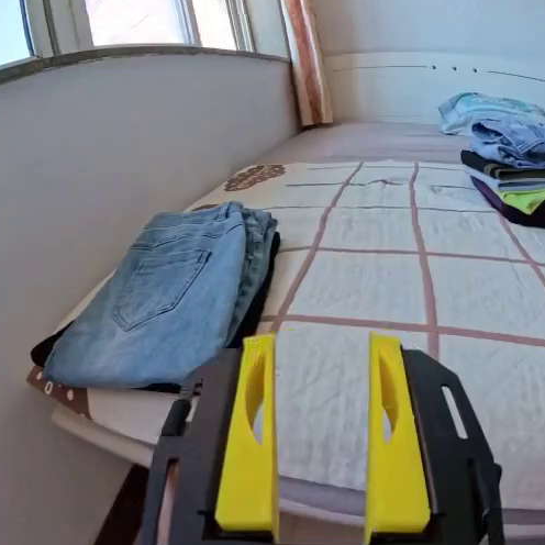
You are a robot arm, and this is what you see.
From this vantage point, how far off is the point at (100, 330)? approx. 46.8 cm
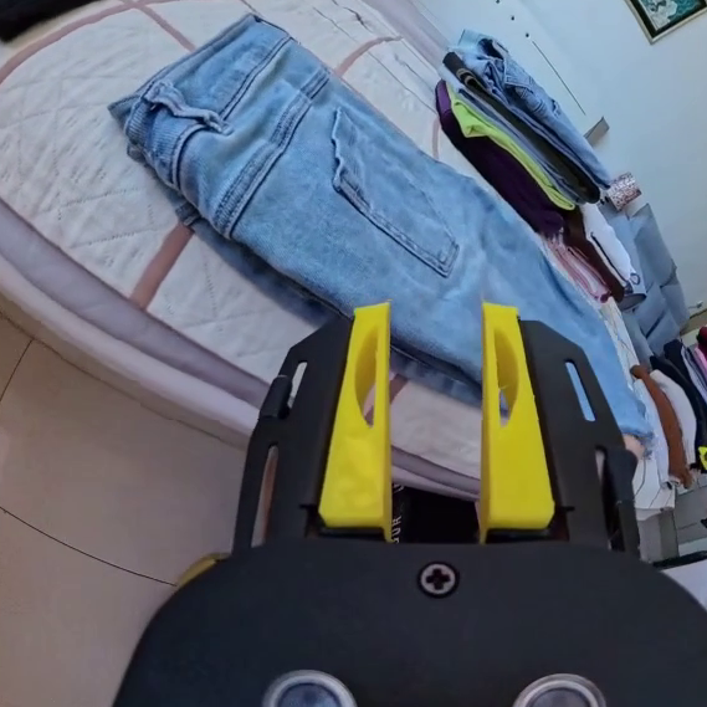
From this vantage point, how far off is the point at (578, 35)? approx. 136.3 cm
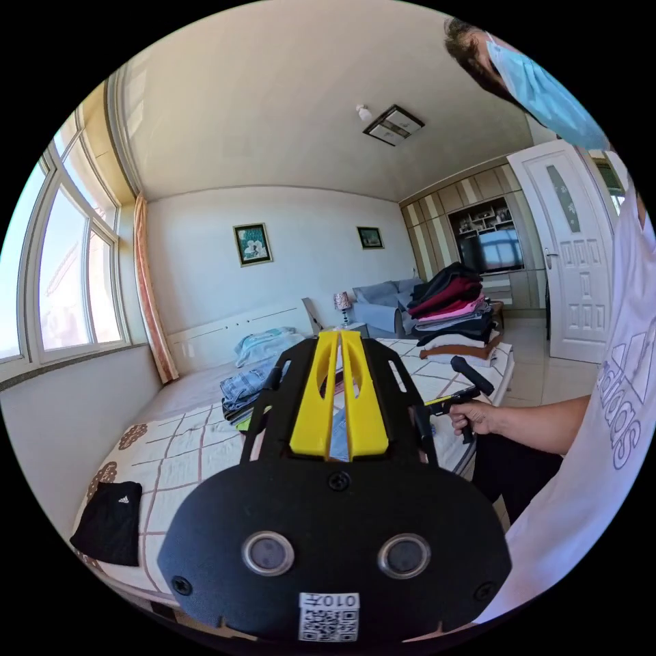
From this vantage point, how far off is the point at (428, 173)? approx. 286.5 cm
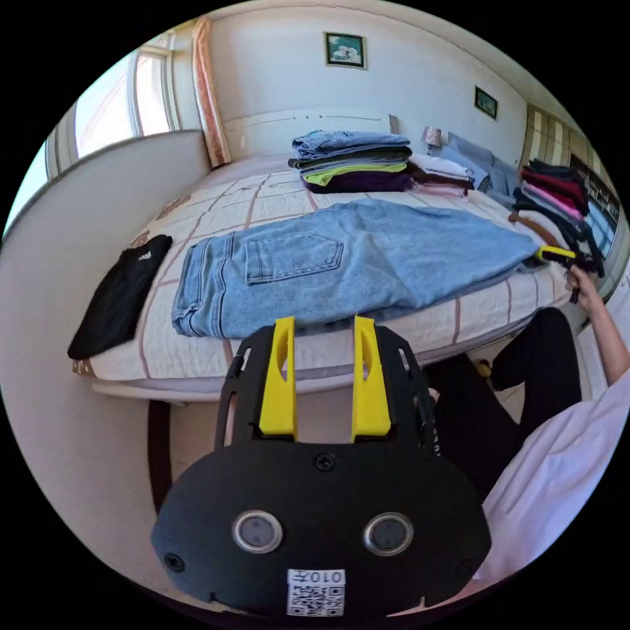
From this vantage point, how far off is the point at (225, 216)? approx. 51.2 cm
